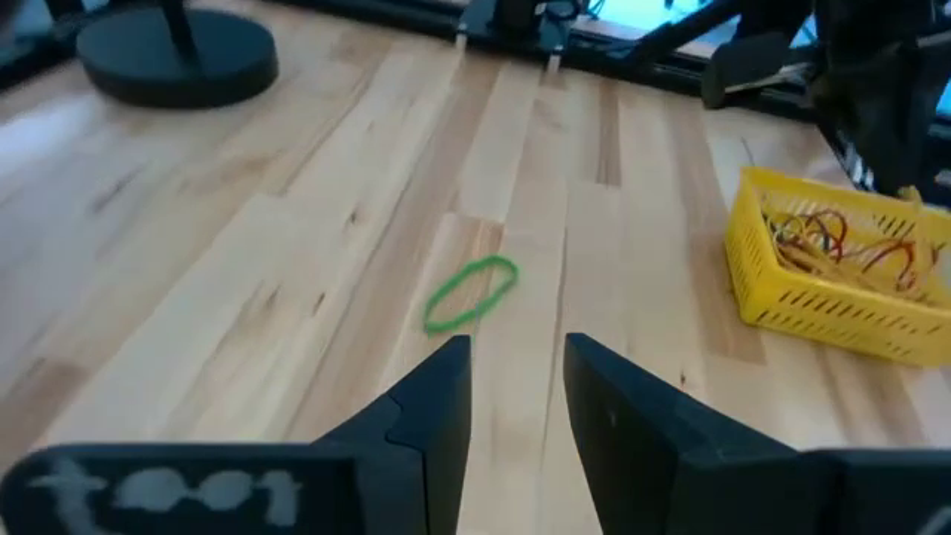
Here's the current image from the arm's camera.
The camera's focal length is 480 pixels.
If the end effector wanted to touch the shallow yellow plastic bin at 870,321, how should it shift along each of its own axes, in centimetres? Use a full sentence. The hand-frame displacement from the fingertips to the shallow yellow plastic bin at 870,321 is 22.0 centimetres to the right, 6.8 centimetres down and 15.9 centimetres forward.
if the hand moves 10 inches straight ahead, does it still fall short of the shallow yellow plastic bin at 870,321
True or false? False.
